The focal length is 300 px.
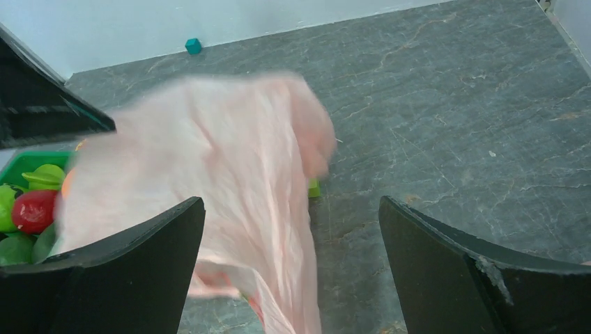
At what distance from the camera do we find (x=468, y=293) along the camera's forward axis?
7.4 centimetres

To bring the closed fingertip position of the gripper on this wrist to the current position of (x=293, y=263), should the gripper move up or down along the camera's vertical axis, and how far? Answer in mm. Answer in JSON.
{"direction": "down", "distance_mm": 58}

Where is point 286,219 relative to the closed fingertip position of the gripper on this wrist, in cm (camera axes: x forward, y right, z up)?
(9.6, -0.5, -2.5)

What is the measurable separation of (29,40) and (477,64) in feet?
3.36

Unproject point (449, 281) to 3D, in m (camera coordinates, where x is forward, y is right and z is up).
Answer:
(0.083, 0.043, -0.032)

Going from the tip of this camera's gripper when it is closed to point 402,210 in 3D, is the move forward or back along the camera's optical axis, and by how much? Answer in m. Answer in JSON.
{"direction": "back", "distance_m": 0.029}

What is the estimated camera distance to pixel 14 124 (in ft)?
0.70

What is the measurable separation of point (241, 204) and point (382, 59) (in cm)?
42.0

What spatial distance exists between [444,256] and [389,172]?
34.2 centimetres

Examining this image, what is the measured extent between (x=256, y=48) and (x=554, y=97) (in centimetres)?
54.2

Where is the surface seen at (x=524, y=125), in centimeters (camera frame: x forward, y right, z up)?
(40.4, 31.2, 5.8)

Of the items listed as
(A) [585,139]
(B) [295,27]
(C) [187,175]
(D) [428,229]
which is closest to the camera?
(D) [428,229]

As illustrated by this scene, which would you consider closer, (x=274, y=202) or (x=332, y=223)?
(x=274, y=202)

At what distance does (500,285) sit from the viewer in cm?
6.3

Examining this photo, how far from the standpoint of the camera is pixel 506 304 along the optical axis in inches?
2.40

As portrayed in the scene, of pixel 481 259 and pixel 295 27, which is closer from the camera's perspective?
pixel 481 259

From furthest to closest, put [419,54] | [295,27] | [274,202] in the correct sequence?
[295,27] > [419,54] > [274,202]

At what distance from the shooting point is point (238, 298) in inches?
14.58

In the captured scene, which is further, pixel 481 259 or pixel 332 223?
pixel 332 223

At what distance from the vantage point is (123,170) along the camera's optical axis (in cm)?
29.4

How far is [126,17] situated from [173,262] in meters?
0.77

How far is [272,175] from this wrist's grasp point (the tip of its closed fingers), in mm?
111

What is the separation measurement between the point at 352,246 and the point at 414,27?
0.45 metres

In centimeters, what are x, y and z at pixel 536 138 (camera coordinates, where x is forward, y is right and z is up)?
(38.9, 31.7, 3.8)

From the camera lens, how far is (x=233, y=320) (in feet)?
1.18

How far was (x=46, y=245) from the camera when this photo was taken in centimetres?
42.8

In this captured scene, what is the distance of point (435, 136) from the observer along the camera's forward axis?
42.9 cm
